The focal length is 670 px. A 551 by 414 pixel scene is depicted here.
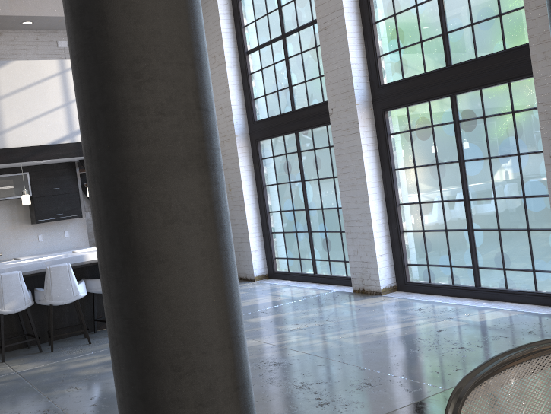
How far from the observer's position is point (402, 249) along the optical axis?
8162 millimetres

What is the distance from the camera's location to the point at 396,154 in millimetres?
8096

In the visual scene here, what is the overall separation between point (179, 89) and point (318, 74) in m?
6.94

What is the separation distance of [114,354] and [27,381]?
4317 millimetres

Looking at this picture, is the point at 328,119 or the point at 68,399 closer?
the point at 68,399

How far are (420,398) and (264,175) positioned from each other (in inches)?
258

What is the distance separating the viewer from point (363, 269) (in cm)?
841

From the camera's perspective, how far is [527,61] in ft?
20.8

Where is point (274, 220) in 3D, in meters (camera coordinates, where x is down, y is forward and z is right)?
(0.21, 10.61, -0.01)

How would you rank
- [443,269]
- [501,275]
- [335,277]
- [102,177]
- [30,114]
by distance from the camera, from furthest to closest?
1. [335,277]
2. [30,114]
3. [443,269]
4. [501,275]
5. [102,177]

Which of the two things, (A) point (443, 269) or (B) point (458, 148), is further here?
(A) point (443, 269)

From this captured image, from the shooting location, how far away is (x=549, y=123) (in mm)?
5939

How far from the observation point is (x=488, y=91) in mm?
6839

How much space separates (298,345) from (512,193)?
2627 millimetres

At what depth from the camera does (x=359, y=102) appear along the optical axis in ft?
26.6

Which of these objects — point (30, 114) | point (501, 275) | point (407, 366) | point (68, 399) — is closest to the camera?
point (407, 366)

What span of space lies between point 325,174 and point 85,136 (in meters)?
7.00

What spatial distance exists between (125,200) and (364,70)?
6233 mm

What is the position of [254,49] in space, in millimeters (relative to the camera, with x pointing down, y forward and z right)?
(-2452, 10405, -331)

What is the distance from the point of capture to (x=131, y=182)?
2.38m

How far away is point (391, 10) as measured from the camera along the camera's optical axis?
309 inches

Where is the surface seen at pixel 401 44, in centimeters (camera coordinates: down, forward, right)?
(-188, 777, 146)

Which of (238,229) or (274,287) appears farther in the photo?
(238,229)
